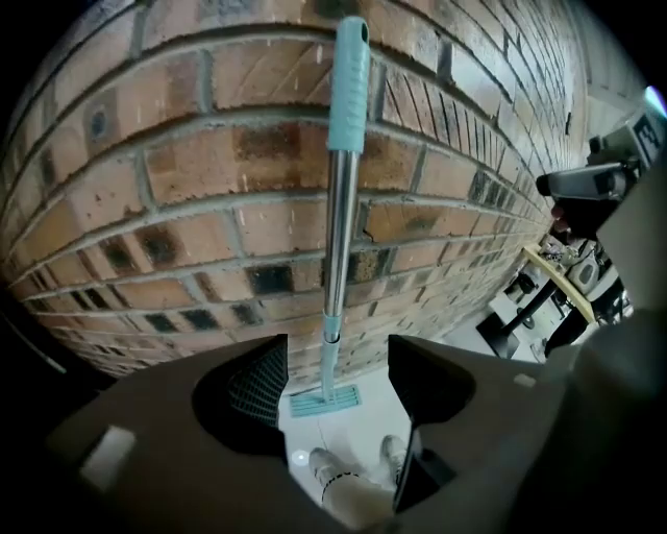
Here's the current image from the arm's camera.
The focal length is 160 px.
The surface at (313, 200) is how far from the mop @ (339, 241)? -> 42mm.
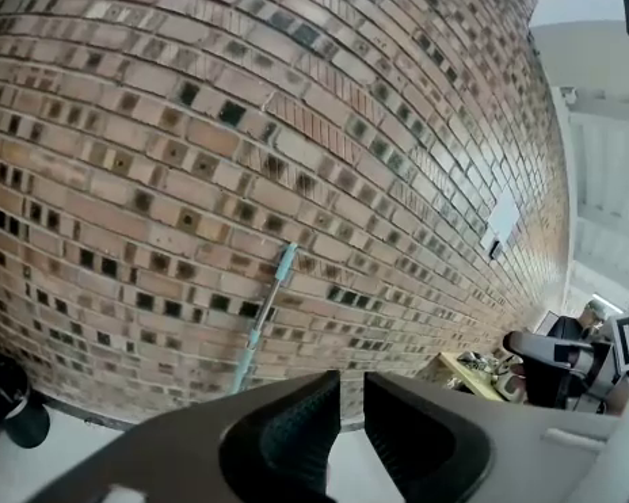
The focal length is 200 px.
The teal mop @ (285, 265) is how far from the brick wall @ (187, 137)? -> 360mm.
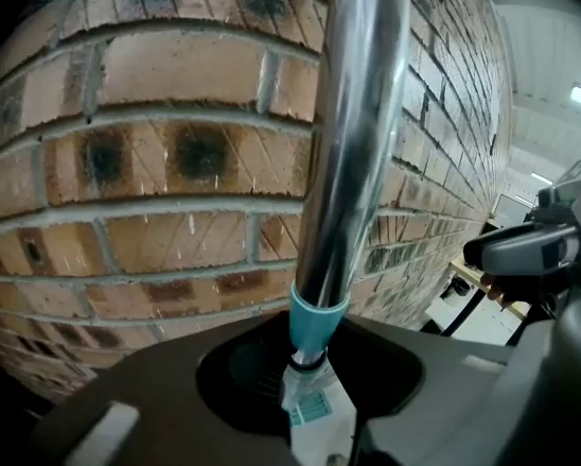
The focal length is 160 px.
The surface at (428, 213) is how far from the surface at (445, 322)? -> 1854mm.
